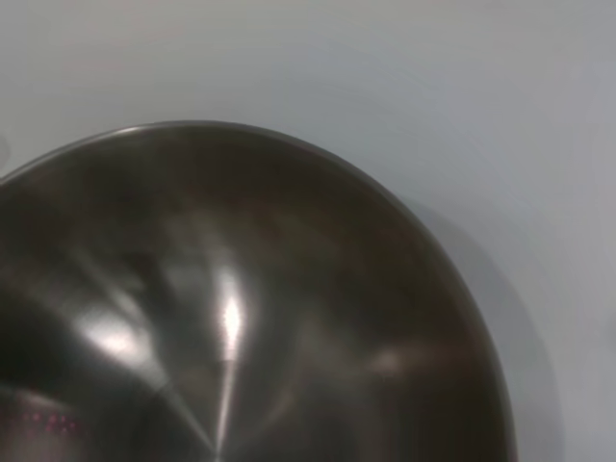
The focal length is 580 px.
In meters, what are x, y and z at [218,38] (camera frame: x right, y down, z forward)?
(-0.058, -0.117, 0.354)

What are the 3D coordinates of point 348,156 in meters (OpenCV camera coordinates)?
(0.018, -0.041, 0.311)

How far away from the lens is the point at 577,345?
260 millimetres

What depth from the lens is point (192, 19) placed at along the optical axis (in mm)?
363

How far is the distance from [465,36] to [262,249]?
0.178 meters

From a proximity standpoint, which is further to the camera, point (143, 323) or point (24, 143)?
point (24, 143)

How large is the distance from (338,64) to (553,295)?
0.565 ft

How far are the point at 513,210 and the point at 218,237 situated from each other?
0.144 metres

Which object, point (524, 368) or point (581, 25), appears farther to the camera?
point (581, 25)

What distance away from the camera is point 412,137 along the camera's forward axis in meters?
0.313

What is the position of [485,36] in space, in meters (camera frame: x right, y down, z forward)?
(0.098, -0.112, 0.335)

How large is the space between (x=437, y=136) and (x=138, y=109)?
17.1 centimetres

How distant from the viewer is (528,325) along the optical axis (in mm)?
266

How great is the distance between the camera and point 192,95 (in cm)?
33.8

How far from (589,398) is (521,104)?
15.3 cm

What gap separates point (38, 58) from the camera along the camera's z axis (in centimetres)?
36.3

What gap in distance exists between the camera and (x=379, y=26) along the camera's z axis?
13.65 inches

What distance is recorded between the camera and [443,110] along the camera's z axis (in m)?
0.318

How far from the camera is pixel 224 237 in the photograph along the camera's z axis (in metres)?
0.269

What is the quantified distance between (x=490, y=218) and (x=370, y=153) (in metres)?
0.071

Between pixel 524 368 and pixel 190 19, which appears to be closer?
pixel 524 368
